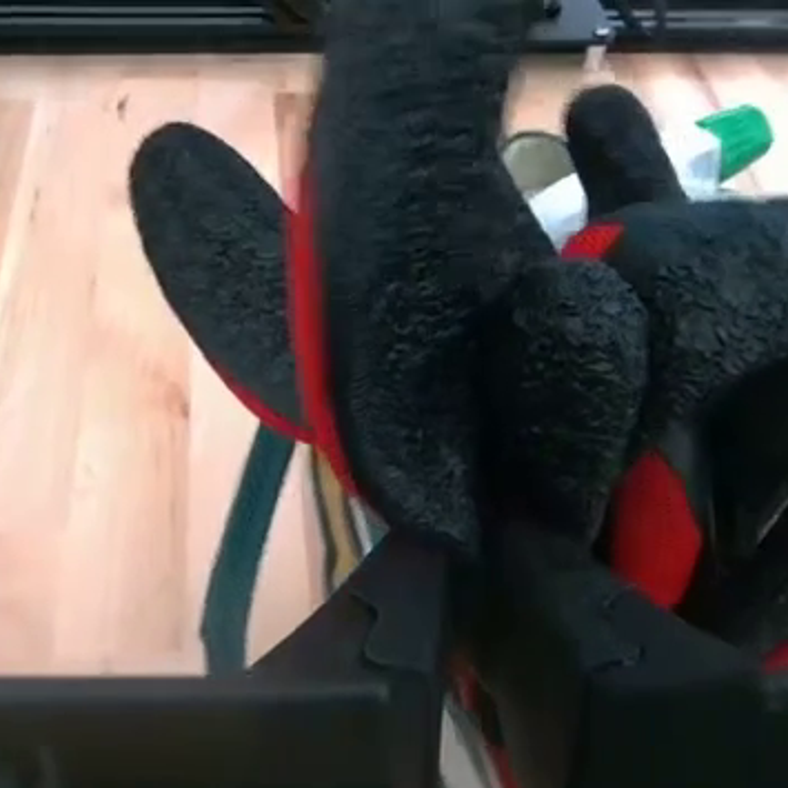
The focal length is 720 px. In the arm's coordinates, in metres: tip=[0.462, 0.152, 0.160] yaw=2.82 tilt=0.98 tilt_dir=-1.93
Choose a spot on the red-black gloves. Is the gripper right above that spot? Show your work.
Red-black gloves: pixel (578, 334)
Spot straight below the gripper: (465, 522)
Gap right in the picture ≈ 0.010 m
Gap up in the picture ≈ 0.012 m
Picture right, in the arm's axes = (cos(yaw), sin(yaw)) = (cos(2.82), sin(2.82)) = (-0.949, 0.316)
Picture up, in the arm's axes = (-sin(yaw), cos(yaw)) = (-0.316, -0.949)
Move = gap right × picture right + gap up × picture up = 0.010 × (-0.949, 0.316) + 0.012 × (-0.316, -0.949) = (-0.013, -0.008) m
Goal = tip + move = (0.462, 0.152) + (-0.013, -0.008) = (0.449, 0.144) m
Length of the move = √((-0.013)² + (-0.008)²) = 0.015 m
Lined up (within 0.02 m)? 0.015 < 0.02, so yes
